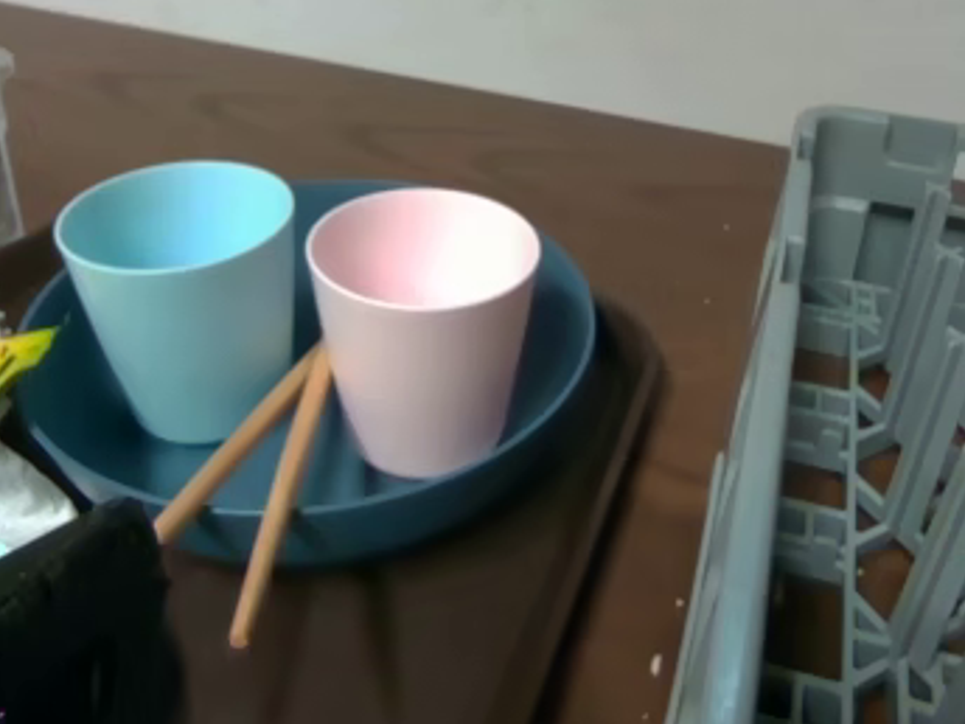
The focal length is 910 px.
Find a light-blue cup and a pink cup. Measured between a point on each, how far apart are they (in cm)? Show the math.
Light-blue cup: pixel (175, 237), depth ≈ 33.2 cm
Pink cup: pixel (424, 256), depth ≈ 32.8 cm
Offset across the image ≈ 9.3 cm
Depth offset = 33.2 - 32.8 = 0.4 cm
Distance = sqrt(offset across the image^2 + depth offset^2) = sqrt(9.3^2 + 0.4^2) = 9.3 cm
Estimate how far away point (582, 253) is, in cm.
47.0
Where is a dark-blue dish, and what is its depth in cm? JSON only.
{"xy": [368, 512], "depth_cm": 26.6}
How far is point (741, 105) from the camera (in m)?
0.599
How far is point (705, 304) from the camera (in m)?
0.439
